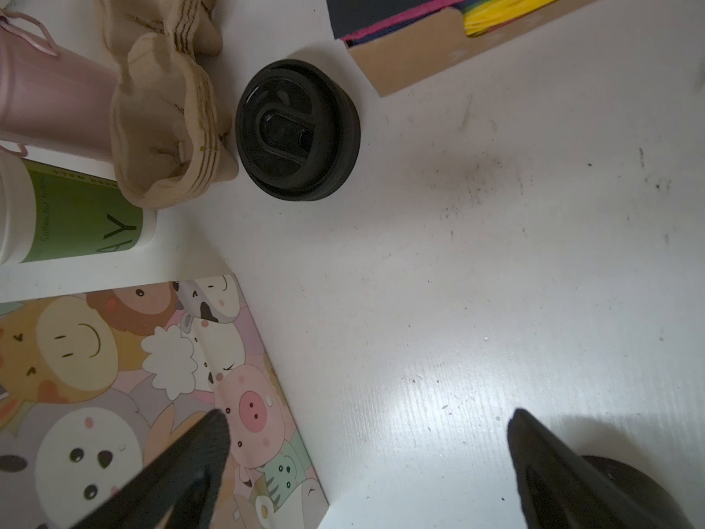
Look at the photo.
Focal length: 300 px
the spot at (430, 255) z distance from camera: 8.1 in
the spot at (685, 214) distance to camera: 5.8 in
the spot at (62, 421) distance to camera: 5.7 in
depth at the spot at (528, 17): 6.2 in
